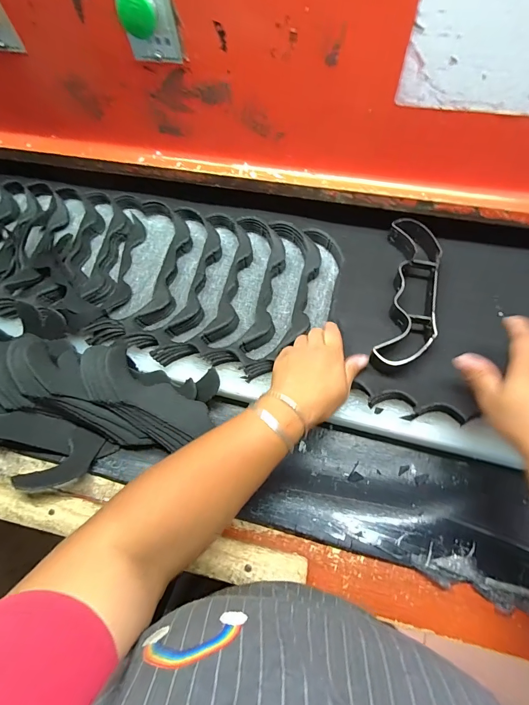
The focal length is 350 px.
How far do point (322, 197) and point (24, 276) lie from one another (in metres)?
0.465

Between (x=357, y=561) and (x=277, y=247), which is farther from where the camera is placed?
(x=277, y=247)

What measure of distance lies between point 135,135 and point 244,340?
348 millimetres

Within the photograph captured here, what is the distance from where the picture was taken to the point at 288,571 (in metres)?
0.371

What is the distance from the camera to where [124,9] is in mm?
358

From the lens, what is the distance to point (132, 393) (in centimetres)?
44.8

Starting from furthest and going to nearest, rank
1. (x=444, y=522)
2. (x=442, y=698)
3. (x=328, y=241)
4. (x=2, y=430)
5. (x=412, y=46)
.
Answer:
(x=328, y=241) → (x=2, y=430) → (x=444, y=522) → (x=412, y=46) → (x=442, y=698)

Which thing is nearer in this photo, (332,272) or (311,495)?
(311,495)

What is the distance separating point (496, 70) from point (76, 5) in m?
0.442

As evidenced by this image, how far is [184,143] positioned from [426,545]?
624 mm

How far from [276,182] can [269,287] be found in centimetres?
14.6

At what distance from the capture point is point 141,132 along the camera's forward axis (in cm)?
51.2

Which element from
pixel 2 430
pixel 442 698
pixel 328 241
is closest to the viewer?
pixel 442 698

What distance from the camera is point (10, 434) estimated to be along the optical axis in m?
0.457

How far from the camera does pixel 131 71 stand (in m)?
0.431

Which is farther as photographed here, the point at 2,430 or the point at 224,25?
the point at 2,430

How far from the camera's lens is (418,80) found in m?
0.367

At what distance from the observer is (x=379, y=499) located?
1.408 feet

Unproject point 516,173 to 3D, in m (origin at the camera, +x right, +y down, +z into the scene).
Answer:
(0.331, -0.236, 0.467)

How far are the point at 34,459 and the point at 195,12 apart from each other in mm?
551

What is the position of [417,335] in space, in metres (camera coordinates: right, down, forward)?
(0.199, -0.023, 0.461)

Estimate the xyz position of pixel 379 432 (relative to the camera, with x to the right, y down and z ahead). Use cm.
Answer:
(14.5, 10.1, 44.9)

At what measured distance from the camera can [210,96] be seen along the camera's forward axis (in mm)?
443
